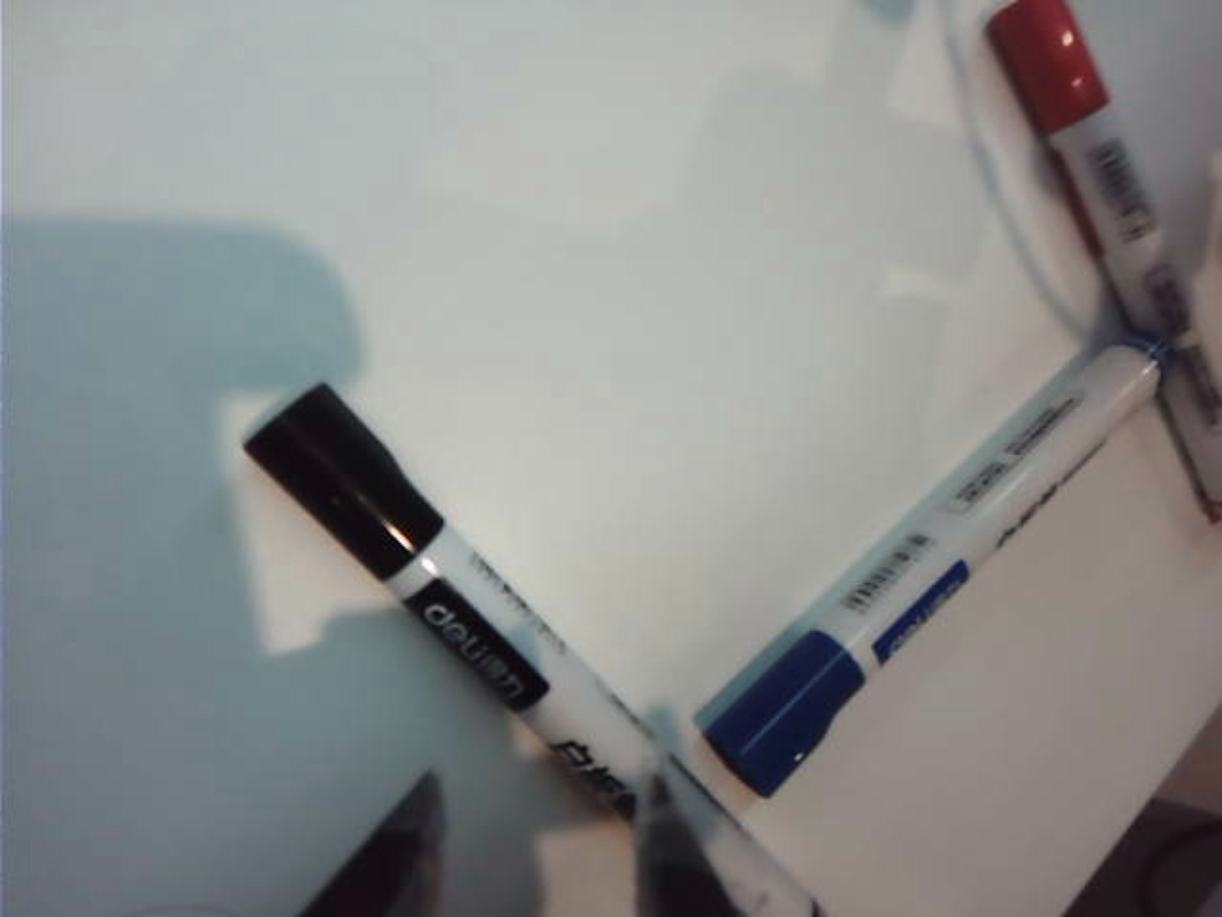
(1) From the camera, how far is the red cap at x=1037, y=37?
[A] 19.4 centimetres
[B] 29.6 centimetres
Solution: A
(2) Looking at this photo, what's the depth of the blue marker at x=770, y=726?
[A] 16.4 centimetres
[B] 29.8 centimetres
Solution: A
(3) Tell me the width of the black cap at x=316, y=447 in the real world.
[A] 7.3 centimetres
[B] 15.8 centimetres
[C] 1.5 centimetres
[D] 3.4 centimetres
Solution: C
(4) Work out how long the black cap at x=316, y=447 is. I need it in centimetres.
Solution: 3.0 centimetres
